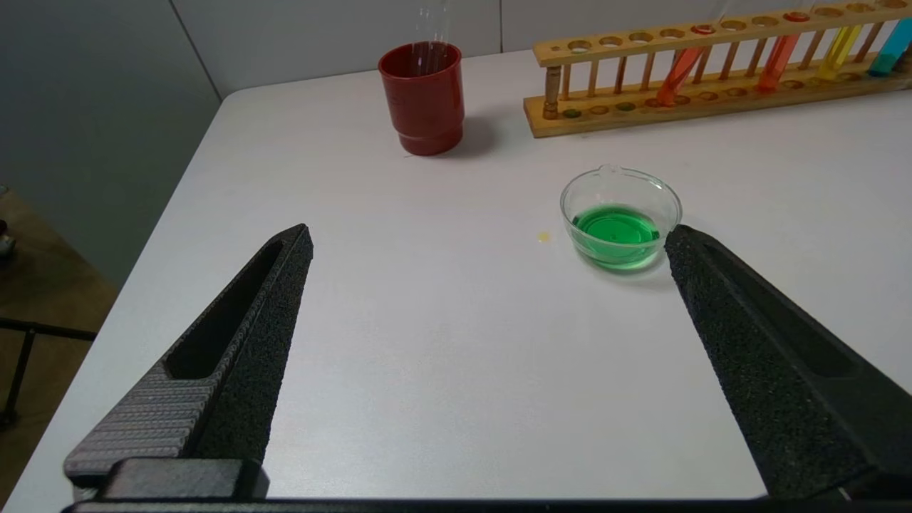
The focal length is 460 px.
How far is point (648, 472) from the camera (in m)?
0.26
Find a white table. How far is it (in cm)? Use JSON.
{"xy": [442, 342], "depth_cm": 32.7}
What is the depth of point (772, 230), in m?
0.37
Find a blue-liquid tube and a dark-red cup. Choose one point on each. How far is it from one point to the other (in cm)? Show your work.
Blue-liquid tube: at (890, 54), depth ≈ 47.0 cm
Dark-red cup: at (424, 97), depth ≈ 43.0 cm
Difference in the image plane ≈ 48.0 cm
Depth difference = 47.0 − 43.0 = 4.0 cm
Total distance = √(difference in the image plane² + depth difference²) = √(48.0² + 4.0²) = 48.2 cm
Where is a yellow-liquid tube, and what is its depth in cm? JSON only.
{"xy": [841, 54], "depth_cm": 46.2}
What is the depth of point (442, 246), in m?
0.39
